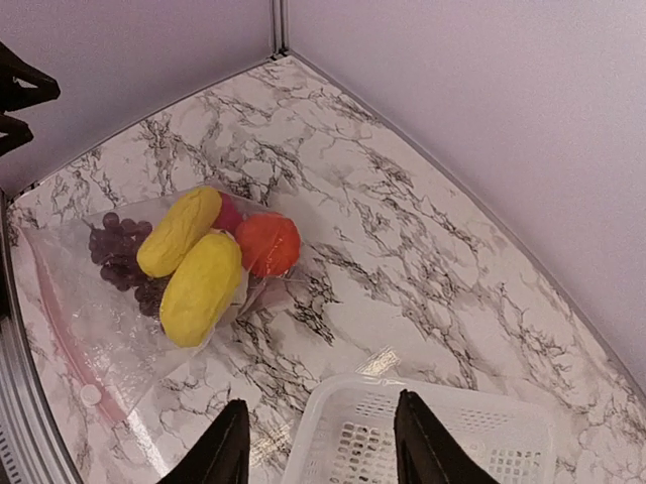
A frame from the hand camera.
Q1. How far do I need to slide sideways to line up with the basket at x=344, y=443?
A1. 3.5 cm to the right.

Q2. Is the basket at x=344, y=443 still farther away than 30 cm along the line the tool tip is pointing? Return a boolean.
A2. False

